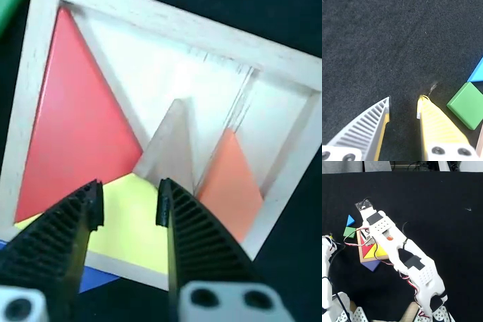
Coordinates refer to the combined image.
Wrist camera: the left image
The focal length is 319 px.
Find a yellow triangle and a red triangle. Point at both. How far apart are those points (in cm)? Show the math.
Yellow triangle: pixel (130, 227), depth ~ 15.3 cm
Red triangle: pixel (77, 139), depth ~ 13.8 cm
Gap across the image ~ 4.7 cm
Depth gap = 15.3 - 13.8 = 1.5 cm
Straight-line distance = sqrt(gap across the image**2 + depth gap**2) = sqrt(4.7**2 + 1.5**2) = 4.9 cm
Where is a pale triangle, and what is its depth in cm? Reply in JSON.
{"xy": [173, 142], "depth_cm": 13.2}
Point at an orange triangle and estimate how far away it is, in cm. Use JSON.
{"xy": [229, 182], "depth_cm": 13.9}
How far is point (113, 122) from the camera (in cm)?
13.4
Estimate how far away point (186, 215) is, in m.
0.104
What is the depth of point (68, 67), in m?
0.125
